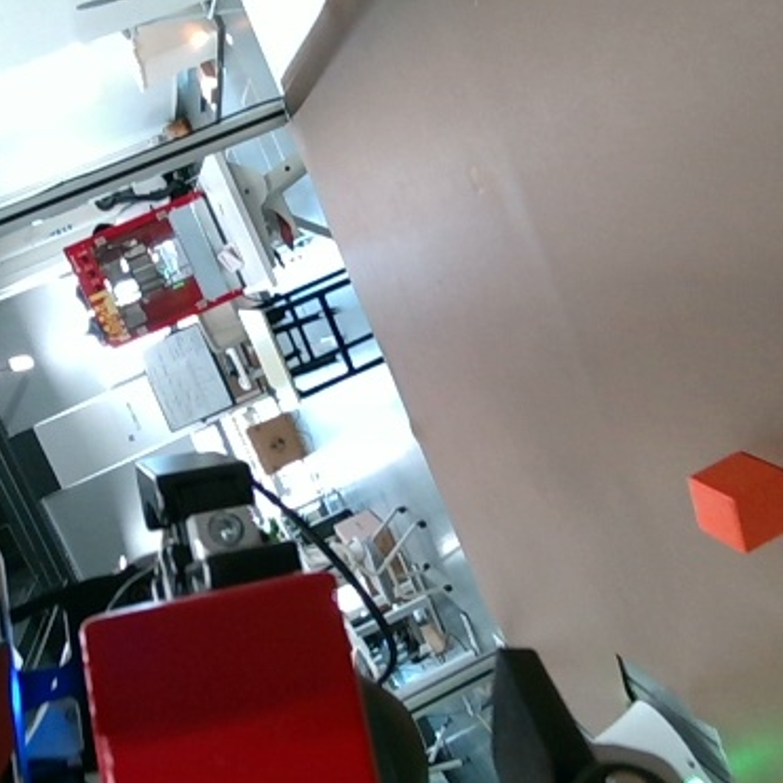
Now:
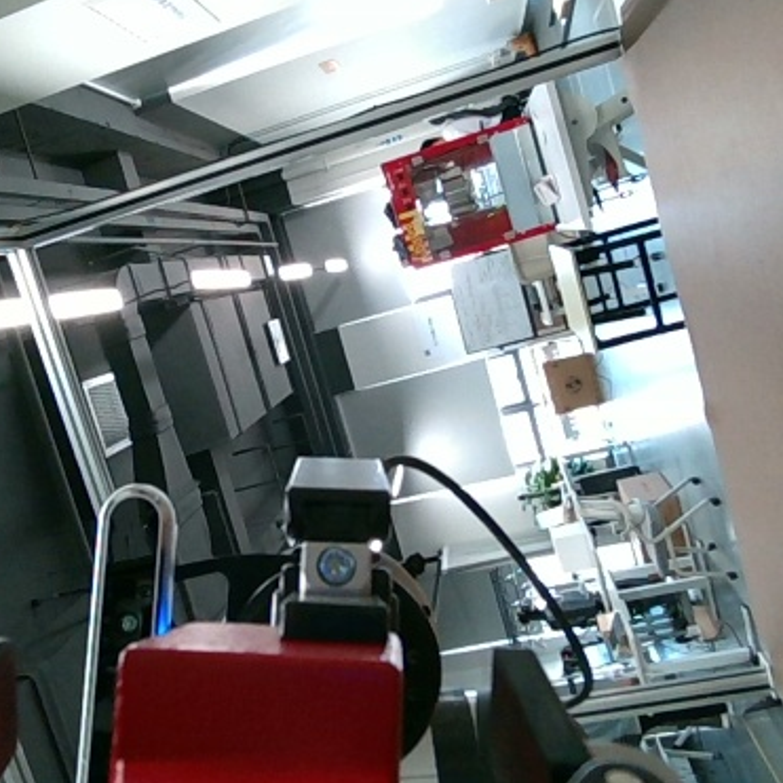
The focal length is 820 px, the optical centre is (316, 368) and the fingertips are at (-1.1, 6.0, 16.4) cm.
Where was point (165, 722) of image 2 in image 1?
[137, 687]
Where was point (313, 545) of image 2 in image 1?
[200, 516]
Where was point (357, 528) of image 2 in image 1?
[230, 497]
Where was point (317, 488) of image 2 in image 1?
[182, 471]
